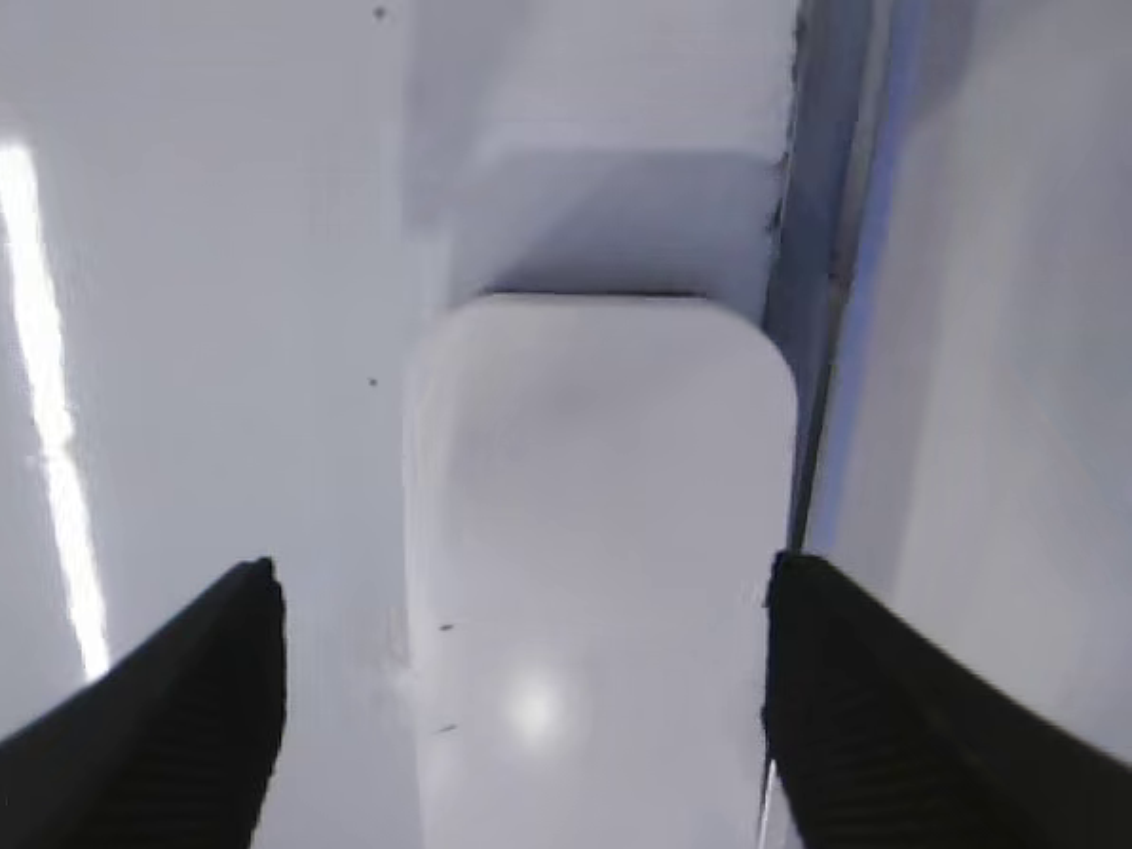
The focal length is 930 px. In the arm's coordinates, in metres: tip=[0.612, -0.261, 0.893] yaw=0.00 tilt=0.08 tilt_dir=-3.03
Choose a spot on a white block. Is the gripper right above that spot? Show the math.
White block: at (597, 589)
Going straight down, the gripper lands at: (534, 481)
Offset right in the picture ≈ 0.011 m
Offset up in the picture ≈ -0.020 m
Picture right, in the arm's axes = (cos(yaw), sin(yaw)) = (cos(0.00), sin(0.00)) = (1.000, 0.000)
Picture up, in the arm's axes = (-sin(yaw), cos(yaw)) = (0.000, 1.000)
Move = offset right * picture right + offset up * picture up = 0.011 * (1.000, 0.000) + (-0.020) * (0.000, 1.000) = (0.011, -0.020) m
Target = tip + move = (0.612, -0.261) + (0.011, -0.020) = (0.623, -0.281) m
Length of the move = sqrt(0.011^2 + (-0.020)^2) = 0.023 m
Lined up (within 0.02 m)? 0.023 >= 0.02, so no
